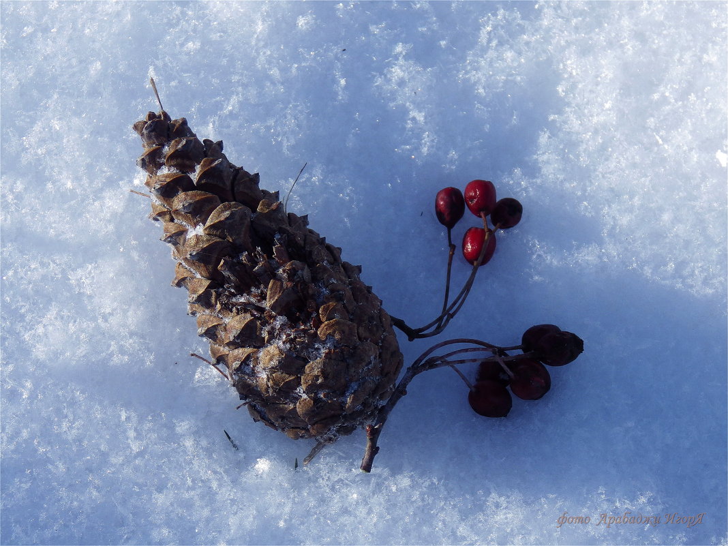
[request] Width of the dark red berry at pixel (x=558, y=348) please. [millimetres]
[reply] 10 mm
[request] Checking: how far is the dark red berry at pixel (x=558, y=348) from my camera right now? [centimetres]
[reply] 22.7 cm
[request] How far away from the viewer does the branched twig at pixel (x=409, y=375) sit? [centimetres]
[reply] 22.5 cm
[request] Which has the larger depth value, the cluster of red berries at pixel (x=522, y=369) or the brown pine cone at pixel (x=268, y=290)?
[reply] The cluster of red berries
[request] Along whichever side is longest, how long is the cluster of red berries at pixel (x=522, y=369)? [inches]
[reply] 1.4 in
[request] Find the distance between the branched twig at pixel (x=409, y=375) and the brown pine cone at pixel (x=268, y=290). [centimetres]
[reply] 5.3 cm
